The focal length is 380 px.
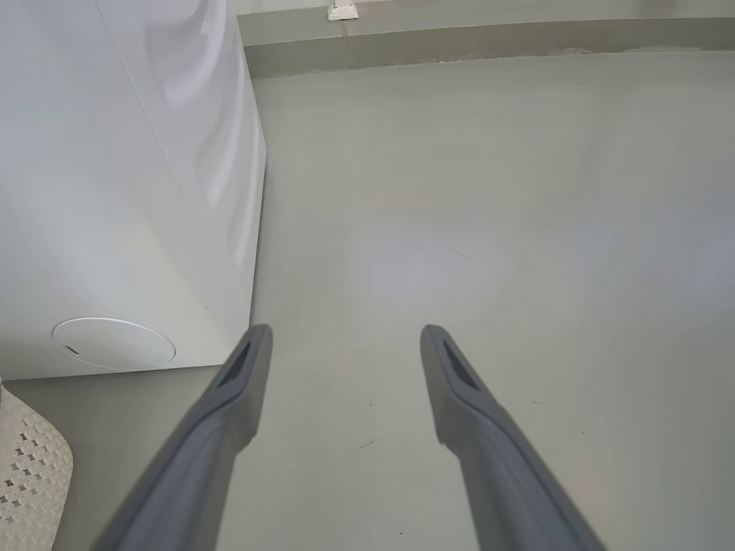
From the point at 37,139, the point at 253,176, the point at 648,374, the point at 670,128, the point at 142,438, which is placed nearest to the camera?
the point at 37,139

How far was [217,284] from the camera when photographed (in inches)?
13.05

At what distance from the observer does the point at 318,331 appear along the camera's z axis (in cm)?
43.7

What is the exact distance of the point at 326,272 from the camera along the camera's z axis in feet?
1.61

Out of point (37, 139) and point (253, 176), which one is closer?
point (37, 139)

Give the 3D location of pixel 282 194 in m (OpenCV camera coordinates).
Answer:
(-0.135, -0.129, 0.591)

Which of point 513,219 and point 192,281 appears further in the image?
point 513,219

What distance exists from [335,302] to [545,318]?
0.24 meters

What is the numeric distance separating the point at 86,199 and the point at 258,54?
0.74 meters

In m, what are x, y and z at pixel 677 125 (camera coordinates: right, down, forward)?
(0.544, -0.265, 0.687)

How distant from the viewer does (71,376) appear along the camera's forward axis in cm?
40.0

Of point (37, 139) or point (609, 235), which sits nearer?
point (37, 139)

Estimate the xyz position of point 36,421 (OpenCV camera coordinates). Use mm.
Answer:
(-291, 129, 299)

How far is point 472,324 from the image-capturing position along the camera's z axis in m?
0.44

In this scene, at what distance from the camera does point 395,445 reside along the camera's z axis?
1.182 ft

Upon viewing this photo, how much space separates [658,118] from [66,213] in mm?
892

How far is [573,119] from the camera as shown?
0.70m

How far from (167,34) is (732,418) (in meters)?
0.59

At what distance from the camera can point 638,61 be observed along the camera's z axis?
84.2 centimetres

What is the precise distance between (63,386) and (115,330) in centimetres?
15.8

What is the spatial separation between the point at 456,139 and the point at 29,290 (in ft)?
2.08

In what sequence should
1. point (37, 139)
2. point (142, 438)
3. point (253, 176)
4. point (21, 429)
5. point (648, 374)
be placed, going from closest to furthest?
1. point (37, 139)
2. point (21, 429)
3. point (142, 438)
4. point (648, 374)
5. point (253, 176)

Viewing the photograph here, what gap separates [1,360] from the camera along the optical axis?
34.3 centimetres
